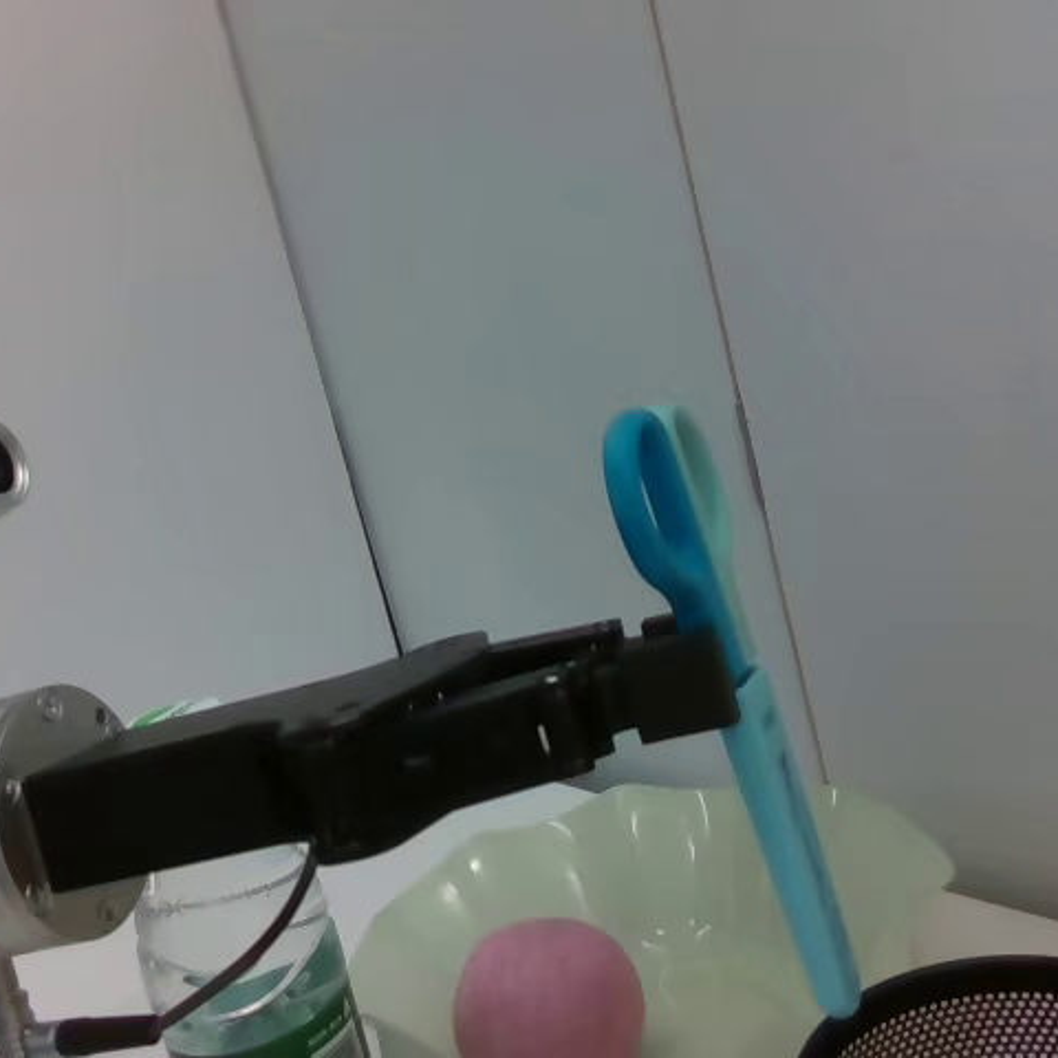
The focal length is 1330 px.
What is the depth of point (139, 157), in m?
0.832
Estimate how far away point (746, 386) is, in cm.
57.2
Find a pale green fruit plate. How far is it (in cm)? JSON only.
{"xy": [730, 871], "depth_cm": 55.1}
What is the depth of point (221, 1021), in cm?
39.7
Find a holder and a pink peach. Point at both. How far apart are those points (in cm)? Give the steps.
Holder: at (1017, 1012), depth ≈ 30.4 cm
Pink peach: at (552, 995), depth ≈ 44.6 cm
Gap across the image ≈ 10.7 cm
Depth gap = 44.6 − 30.4 = 14.2 cm
Distance = √(gap across the image² + depth gap²) = √(10.7² + 14.2²) = 17.8 cm
